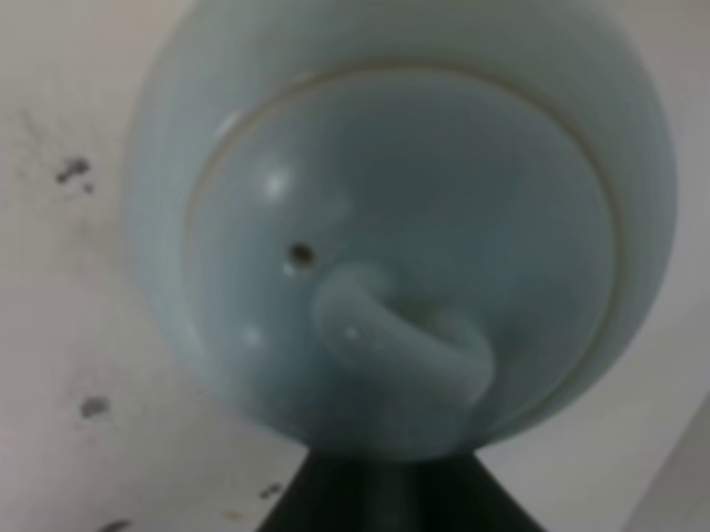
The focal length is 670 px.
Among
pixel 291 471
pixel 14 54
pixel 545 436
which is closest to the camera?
pixel 14 54

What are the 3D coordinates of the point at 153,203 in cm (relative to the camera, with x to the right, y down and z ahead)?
(-5.6, -1.8, 18.5)

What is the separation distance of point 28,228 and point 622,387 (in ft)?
0.931

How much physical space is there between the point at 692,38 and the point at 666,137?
0.034 meters

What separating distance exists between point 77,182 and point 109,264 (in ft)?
0.091

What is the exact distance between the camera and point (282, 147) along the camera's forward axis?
0.183 m

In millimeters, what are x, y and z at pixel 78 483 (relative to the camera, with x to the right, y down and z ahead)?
(-99, 77, 242)

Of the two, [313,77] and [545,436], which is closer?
[313,77]

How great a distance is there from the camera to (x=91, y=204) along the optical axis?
0.594 feet

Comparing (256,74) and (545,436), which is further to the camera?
(545,436)

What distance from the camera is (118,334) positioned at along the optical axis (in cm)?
21.0

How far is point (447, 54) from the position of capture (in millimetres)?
188

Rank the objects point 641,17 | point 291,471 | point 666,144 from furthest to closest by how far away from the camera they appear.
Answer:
point 291,471 > point 666,144 > point 641,17

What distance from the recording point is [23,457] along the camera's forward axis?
22.5cm

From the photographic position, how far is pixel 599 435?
14.58 inches

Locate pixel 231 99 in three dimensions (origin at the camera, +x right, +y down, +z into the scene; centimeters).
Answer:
(-3.3, -4.4, 17.8)

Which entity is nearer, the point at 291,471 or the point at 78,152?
the point at 78,152

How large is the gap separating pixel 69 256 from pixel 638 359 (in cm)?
26.3

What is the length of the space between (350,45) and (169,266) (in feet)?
0.261

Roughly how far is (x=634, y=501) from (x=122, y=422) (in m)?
0.343

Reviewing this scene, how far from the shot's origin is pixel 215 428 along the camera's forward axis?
25.2 cm

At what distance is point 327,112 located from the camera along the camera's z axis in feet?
0.596

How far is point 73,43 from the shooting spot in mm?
157
